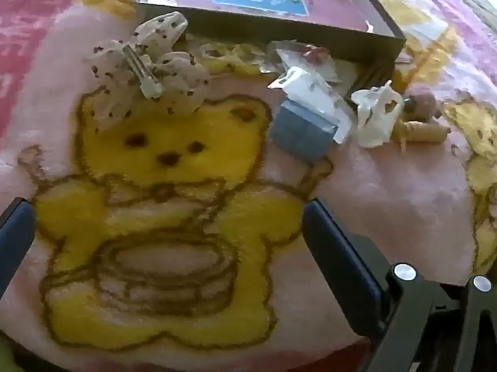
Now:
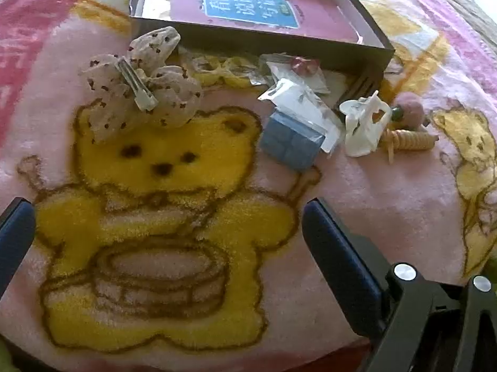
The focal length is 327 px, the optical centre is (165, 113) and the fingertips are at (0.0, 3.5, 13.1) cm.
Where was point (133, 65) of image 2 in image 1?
[139, 51]
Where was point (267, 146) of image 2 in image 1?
[277, 136]
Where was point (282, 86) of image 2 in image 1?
[292, 74]
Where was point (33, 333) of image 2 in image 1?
[35, 331]
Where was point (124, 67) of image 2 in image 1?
[129, 53]
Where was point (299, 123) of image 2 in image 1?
[311, 113]
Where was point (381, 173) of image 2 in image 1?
[394, 166]
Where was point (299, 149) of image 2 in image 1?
[312, 139]
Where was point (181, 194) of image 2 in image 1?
[189, 185]
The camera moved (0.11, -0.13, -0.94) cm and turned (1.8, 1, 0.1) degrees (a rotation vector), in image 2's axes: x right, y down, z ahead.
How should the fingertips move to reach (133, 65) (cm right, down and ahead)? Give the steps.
Match in image 1: (139, 51)
Lens distortion: small
Corrected for the turn = (139, 51) rotated by (-1.8, -1, -0.1) degrees = (133, 62)
Disparity in y = 62 - 65 = -3 px, too small to triangulate
Estimated depth ~ 24.2 cm
Right of the camera = (x - centre x) * depth / focal length = (133 - 165) * 24.2 / 327 = -2.4 cm
Down from the camera = (y - centre y) * depth / focal length = (65 - 113) * 24.2 / 327 = -3.6 cm
From the fingertips = (right, down, depth) - fingertips = (-2.4, -3.6, 24.2) - (0.0, 3.5, 13.1) = (-2.4, -7.1, 11.1) cm
Between the fingers? no
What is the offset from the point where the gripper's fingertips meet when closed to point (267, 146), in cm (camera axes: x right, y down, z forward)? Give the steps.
Match in image 1: (277, 136)
Lens distortion: small
Corrected for the turn = (277, 136) rotated by (-1.8, -1, -0.1) degrees = (271, 146)
Disparity in x = 271 - 267 = 4 px, too small to triangulate
Estimated depth ~ 23.3 cm
Right of the camera ~ 7.5 cm
Down from the camera ~ 2.4 cm
From the fingertips = (right, down, depth) - fingertips = (7.5, 2.4, 23.3) - (0.0, 3.5, 13.1) = (7.5, -1.1, 10.2) cm
Between the fingers? no
